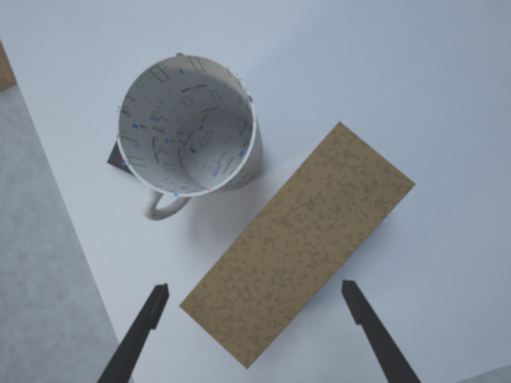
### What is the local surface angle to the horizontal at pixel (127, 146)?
89°

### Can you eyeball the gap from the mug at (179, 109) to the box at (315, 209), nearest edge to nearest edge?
27 millimetres

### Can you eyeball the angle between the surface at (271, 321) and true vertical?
90°

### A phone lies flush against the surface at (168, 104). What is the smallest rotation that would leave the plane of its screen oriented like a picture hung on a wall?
1°

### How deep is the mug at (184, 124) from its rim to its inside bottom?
105 millimetres

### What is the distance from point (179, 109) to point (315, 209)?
148 millimetres

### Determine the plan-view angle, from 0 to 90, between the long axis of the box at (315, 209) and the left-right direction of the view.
49°

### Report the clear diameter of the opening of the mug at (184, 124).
88 millimetres

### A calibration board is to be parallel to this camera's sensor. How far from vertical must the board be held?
85°

